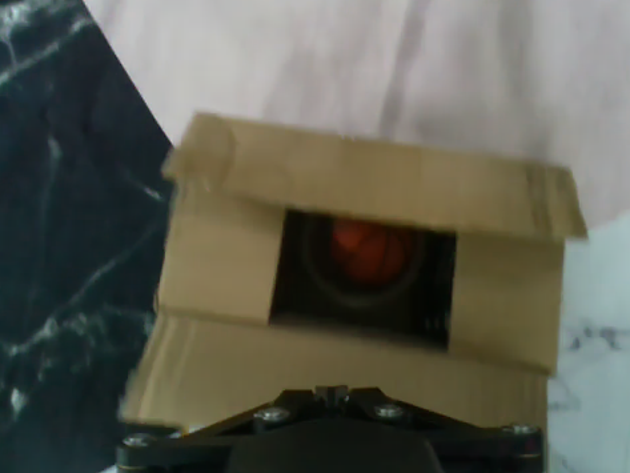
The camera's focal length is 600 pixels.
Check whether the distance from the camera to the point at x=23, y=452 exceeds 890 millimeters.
no
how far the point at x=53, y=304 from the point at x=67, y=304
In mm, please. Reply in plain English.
I'd say 10 millimeters.
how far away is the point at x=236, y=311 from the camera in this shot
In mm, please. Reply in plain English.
Depth: 310 millimeters.
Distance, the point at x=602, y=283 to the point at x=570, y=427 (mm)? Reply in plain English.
Close to 108 millimeters.
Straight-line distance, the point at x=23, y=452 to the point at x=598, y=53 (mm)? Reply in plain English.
My estimate is 522 millimeters.
